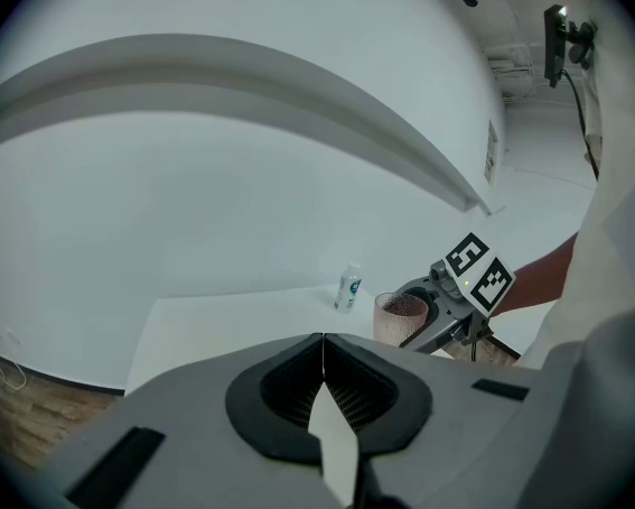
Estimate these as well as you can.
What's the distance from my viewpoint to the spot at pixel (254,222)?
The spot at pixel (254,222) sits about 54.4 cm away.
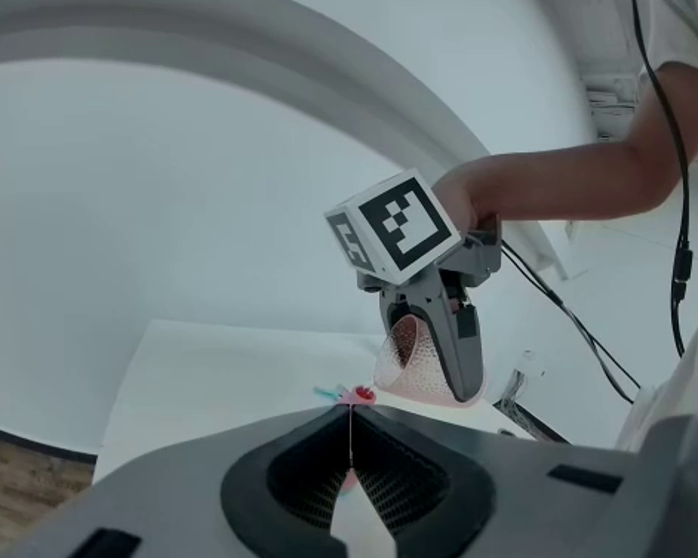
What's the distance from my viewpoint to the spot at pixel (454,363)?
The spot at pixel (454,363) sits about 15.4 cm away.
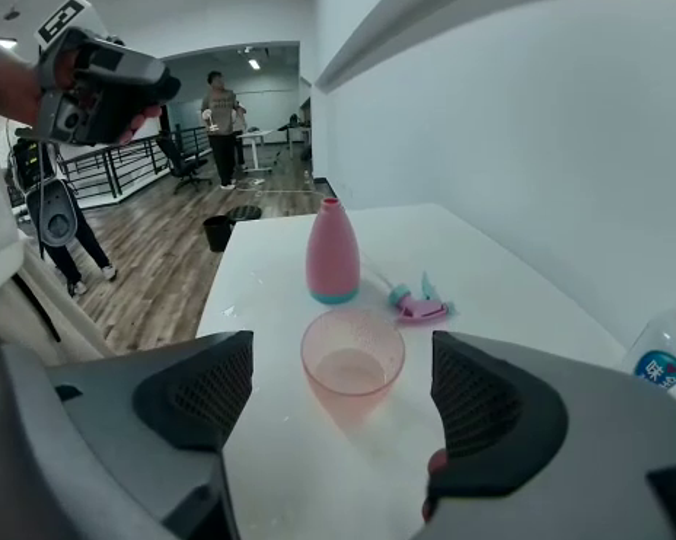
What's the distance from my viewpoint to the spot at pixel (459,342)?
The spot at pixel (459,342) sits about 7.4 cm away.
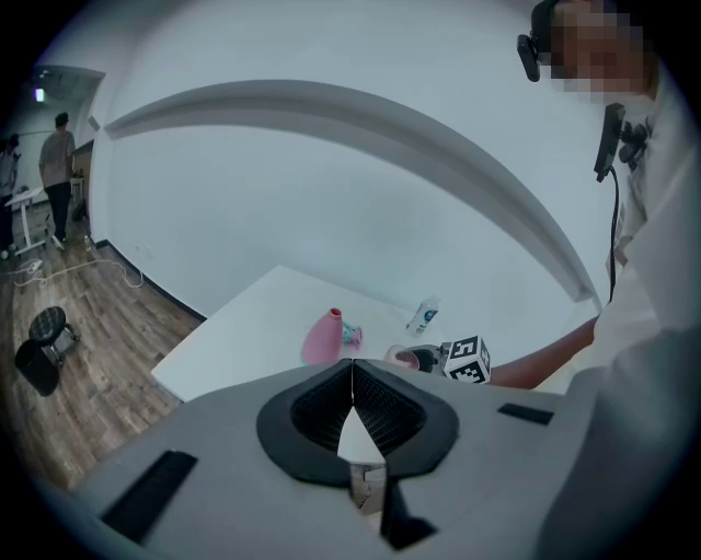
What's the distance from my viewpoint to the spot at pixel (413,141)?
The spot at pixel (413,141) sits about 52.8 cm away.
